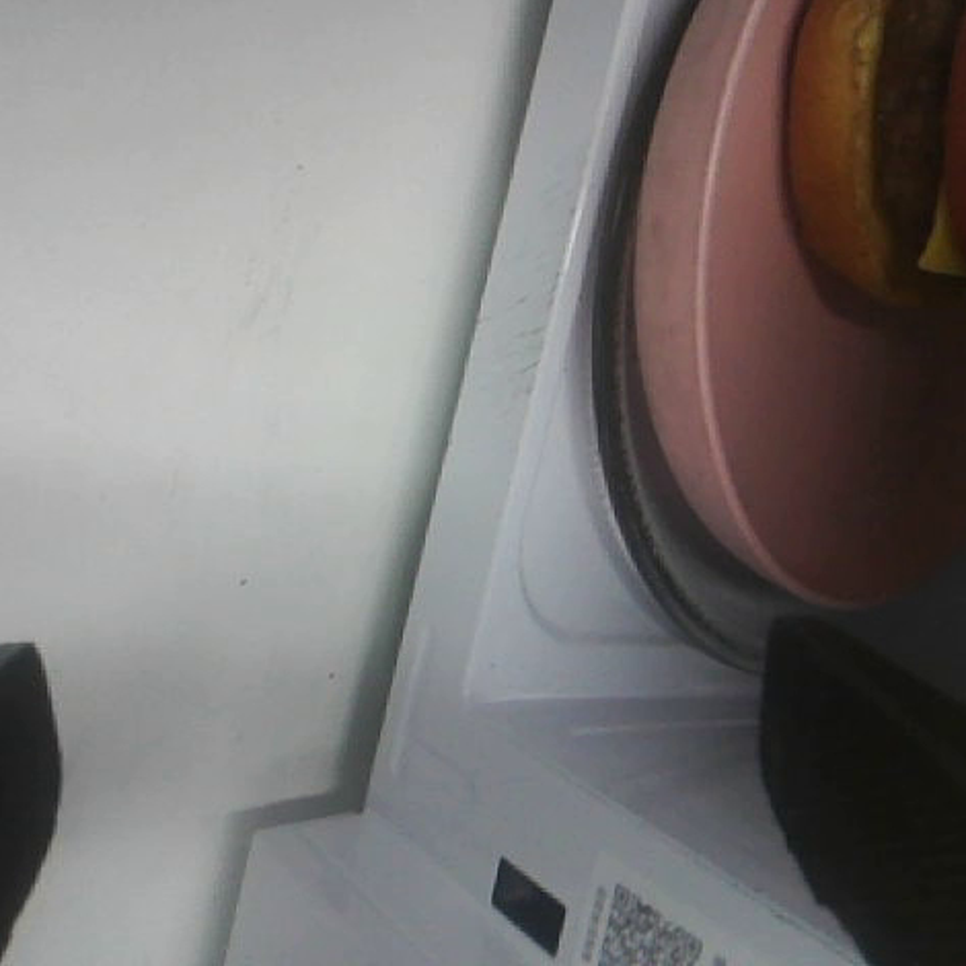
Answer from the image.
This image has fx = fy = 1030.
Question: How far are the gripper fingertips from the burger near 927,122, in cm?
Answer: ~20.3 cm

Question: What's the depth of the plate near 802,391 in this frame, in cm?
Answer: ~30.0 cm

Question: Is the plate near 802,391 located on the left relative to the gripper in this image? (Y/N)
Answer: N

